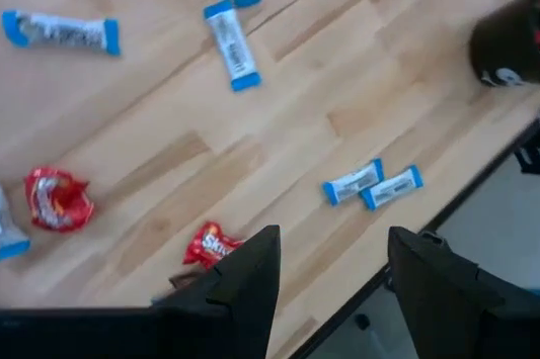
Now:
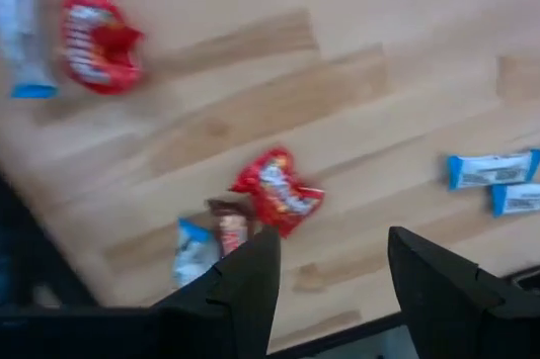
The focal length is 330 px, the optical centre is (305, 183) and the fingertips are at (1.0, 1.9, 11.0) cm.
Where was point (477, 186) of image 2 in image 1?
[351, 196]
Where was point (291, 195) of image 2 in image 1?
[228, 250]
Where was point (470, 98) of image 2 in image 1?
[321, 144]
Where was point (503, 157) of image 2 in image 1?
[357, 172]
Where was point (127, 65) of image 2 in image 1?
[82, 205]
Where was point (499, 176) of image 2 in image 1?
[361, 184]
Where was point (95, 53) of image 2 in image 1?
[56, 206]
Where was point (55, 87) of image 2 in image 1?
[27, 241]
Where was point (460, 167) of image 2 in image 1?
[333, 188]
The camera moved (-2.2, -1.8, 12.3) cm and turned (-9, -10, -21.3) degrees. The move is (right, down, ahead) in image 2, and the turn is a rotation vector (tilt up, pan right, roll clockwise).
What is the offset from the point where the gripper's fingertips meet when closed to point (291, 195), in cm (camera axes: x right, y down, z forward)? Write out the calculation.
In image 1: (228, 250)
Lens distortion: small
Corrected for the turn = (228, 250) rotated by (9, 10, 21.3) degrees = (278, 177)
Parallax in y = 177 − 195 = -18 px
Pixels from centre = 177 − 183 = -6 px
Depth = (focal length × move down − pixels from centre × move ahead) ÷ parallax = (330 × (-1.8) − (-6) × 12.3) ÷ (-18) = (-594 − (-73.8)) ÷ (-18) = -520.2 ÷ (-18) = 28.9 cm
Right of the camera = (x − centre x) × depth ÷ focal length = (291 − 305) × 28.9 ÷ 330 = -1.2 cm
Down from the camera = (y − centre y) × depth ÷ focal length = (195 − 183) × 28.9 ÷ 330 = 1.1 cm
From the fingertips = (right, down, depth) − fingertips = (-1.2, 1.1, 28.9) − (1.0, 1.9, 11.0) = (-2.2, -0.8, 17.9) cm
Between the fingers? no
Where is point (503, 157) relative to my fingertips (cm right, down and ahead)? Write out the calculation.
In image 1: (357, 172)
Lens distortion: small
Corrected for the turn = (357, 172) rotated by (9, 10, 21.3) degrees = (429, 151)
Parallax in x = 429 − 503 = -74 px
Pixels from centre = 429 − 305 = 124 px
Depth = (focal length × move right − pixels from centre × move ahead) ÷ parallax = (330 × (-2.2) − 124 × 12.3) ÷ (-74) = (-726 − 1525.2) ÷ (-74) = -2251.2 ÷ (-74) = 30.4 cm
Right of the camera = (x − centre x) × depth ÷ focal length = (503 − 305) × 30.4 ÷ 330 = 18.2 cm
Down from the camera = (y − centre y) × depth ÷ focal length = (157 − 183) × 30.4 ÷ 330 = -2.4 cm
From the fingertips = (right, down, depth) − fingertips = (18.2, -2.4, 30.4) − (1.0, 1.9, 11.0) = (17.2, -4.3, 19.4) cm
Between the fingers? no
